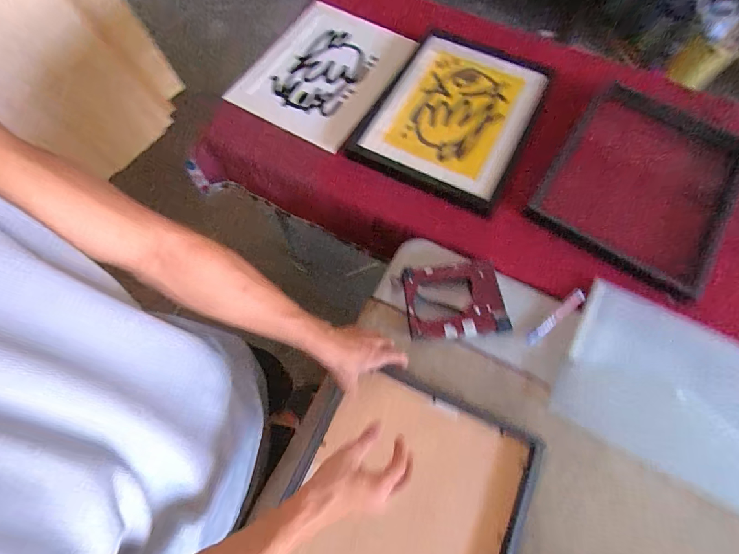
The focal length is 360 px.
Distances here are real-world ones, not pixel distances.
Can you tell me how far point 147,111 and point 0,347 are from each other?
1.93 m

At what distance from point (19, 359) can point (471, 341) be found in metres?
0.54

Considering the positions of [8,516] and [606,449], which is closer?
[8,516]

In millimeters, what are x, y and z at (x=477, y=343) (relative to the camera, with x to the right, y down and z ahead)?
(177, 109, 594)

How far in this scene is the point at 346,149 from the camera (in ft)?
2.40

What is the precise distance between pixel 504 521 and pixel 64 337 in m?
0.57

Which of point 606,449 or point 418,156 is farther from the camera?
point 418,156

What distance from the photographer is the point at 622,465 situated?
52.4 centimetres

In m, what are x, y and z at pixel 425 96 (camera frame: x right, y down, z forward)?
(0.122, -0.389, 0.782)

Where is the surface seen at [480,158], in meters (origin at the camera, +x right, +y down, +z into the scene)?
(0.210, -0.223, 0.685)

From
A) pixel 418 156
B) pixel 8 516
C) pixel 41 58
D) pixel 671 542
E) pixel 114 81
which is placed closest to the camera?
pixel 8 516

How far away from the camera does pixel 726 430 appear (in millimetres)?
532

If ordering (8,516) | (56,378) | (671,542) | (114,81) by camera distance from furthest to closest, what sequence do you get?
(114,81), (671,542), (56,378), (8,516)

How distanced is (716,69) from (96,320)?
256.7cm

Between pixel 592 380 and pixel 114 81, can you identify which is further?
pixel 114 81

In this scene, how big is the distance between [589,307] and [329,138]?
58.0cm

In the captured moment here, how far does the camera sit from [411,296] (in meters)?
0.60

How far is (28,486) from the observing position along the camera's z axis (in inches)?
7.17

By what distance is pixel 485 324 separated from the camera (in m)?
0.60

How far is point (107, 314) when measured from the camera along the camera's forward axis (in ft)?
0.81

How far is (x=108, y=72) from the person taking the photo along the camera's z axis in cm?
154.5

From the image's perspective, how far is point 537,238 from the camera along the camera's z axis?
67.3 centimetres

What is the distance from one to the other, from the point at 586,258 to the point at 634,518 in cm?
39.9
